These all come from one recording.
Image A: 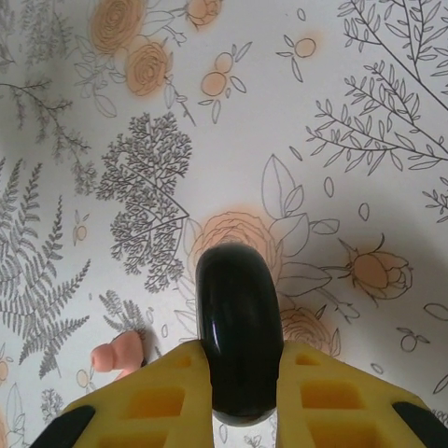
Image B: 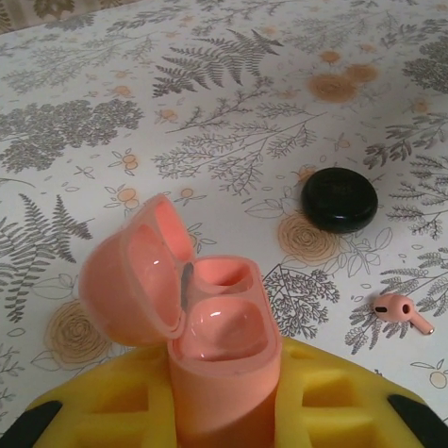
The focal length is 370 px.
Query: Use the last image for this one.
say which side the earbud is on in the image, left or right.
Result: Right
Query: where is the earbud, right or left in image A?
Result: Left
